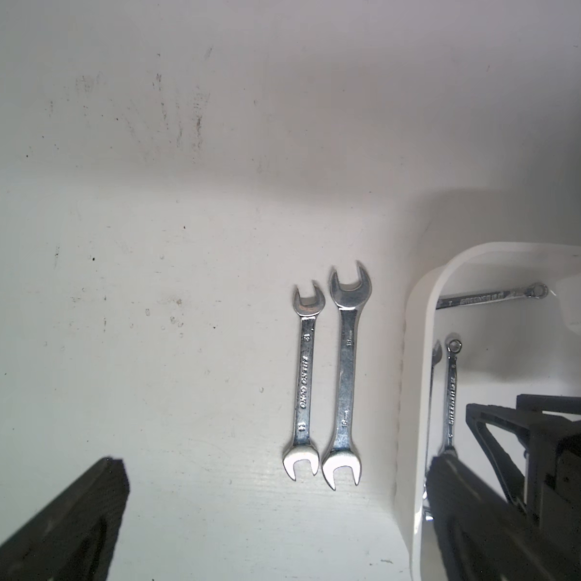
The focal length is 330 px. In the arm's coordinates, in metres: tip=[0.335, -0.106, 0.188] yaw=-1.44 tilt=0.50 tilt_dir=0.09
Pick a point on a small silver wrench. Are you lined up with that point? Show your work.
Small silver wrench: pixel (538, 289)
Going straight down, the gripper lands at: (276, 357)
Error right in the picture ~ 0.223 m
Error up in the picture ~ 0.052 m
Picture right, in the arm's axes = (cos(yaw), sin(yaw)) = (cos(-1.44), sin(-1.44)) = (0.130, -0.991)
Picture up, in the arm's axes = (-sin(yaw), cos(yaw)) = (0.991, 0.130)
Move = error right * picture right + error up * picture up = 0.223 * (0.130, -0.991) + 0.052 * (0.991, 0.130) = (0.081, -0.214) m
New position = tip + move = (0.335, -0.106) + (0.081, -0.214) = (0.416, -0.320) m
Distance to move = sqrt(0.081**2 + (-0.214)**2) = 0.229 m
Lined up (within 0.02 m)? 0.229 >= 0.02, so no
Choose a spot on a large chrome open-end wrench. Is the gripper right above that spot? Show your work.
Large chrome open-end wrench: pixel (350, 297)
Going straight down, the gripper lands at: (276, 357)
Error right in the picture ~ 0.063 m
Error up in the picture ~ 0.046 m
Picture right, in the arm's axes = (cos(yaw), sin(yaw)) = (cos(-1.44), sin(-1.44)) = (0.130, -0.991)
Picture up, in the arm's axes = (-sin(yaw), cos(yaw)) = (0.991, 0.130)
Move = error right * picture right + error up * picture up = 0.063 * (0.130, -0.991) + 0.046 * (0.991, 0.130) = (0.054, -0.056) m
New position = tip + move = (0.335, -0.106) + (0.054, -0.056) = (0.389, -0.162) m
Distance to move = sqrt(0.054**2 + (-0.056)**2) = 0.078 m
Lined up (within 0.02 m)? 0.078 >= 0.02, so no
